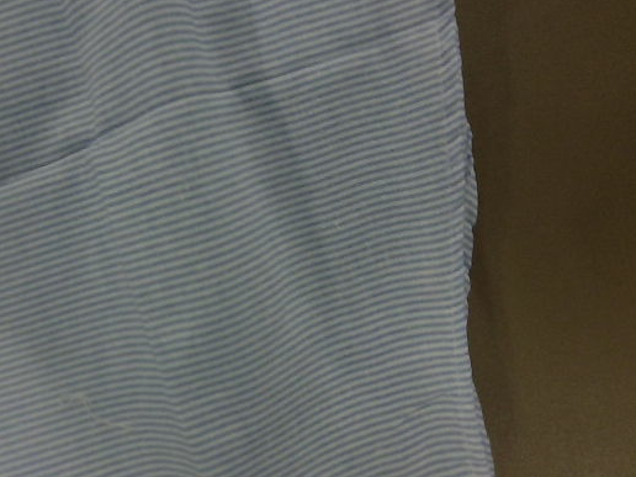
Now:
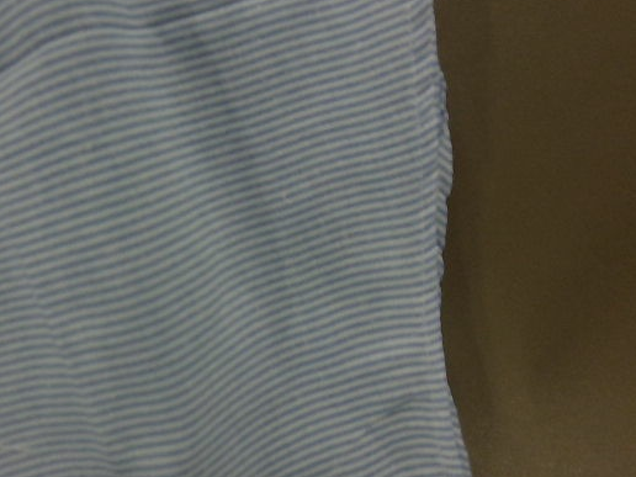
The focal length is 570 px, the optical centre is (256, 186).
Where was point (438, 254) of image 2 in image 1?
[465, 273]
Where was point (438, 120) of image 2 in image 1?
[465, 163]
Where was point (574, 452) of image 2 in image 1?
[585, 446]
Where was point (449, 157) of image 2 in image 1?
[474, 193]
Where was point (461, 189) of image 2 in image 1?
[485, 219]
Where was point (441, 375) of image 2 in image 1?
[467, 374]
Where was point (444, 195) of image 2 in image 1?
[470, 224]
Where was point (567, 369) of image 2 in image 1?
[578, 373]
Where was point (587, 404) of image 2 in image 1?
[596, 404]
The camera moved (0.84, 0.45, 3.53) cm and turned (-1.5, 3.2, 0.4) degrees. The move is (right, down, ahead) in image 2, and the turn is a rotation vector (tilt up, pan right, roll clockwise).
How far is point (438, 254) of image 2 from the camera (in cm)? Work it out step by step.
In image 1: (465, 273)
Lens distortion: small
Corrected for the turn = (465, 273) rotated by (1.5, -3.2, -0.4) degrees = (429, 255)
Disparity in x = 429 - 438 = -9 px, too small to triangulate
Estimated depth ≈ 15.3 cm
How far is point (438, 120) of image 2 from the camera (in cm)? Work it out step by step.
In image 1: (465, 163)
Lens distortion: small
Corrected for the turn = (465, 163) rotated by (1.5, -3.2, -0.4) degrees = (430, 147)
Disparity in y = 147 - 120 = 27 px
Pixels from centre = 147 - 186 = -39 px
Depth = (focal length × move down - pixels from centre × move ahead) / disparity = (570 × 0.45 - (-39) × 3.53) / 27 = (256.5 - (-137.67)) / 27 = 394.17 / 27 = 14.6 cm
